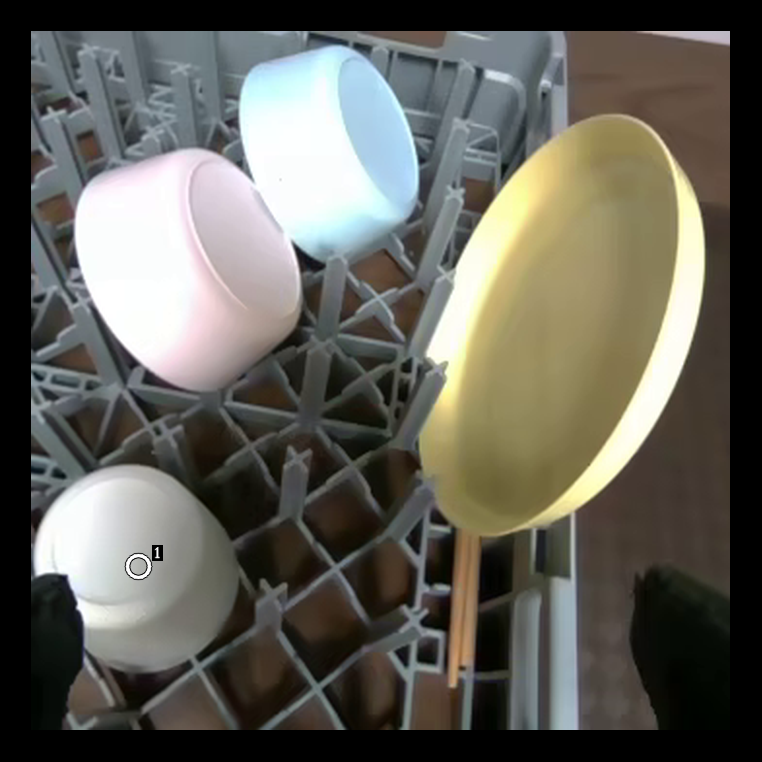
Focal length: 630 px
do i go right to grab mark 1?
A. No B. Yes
A
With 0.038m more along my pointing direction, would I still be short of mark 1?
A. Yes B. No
A
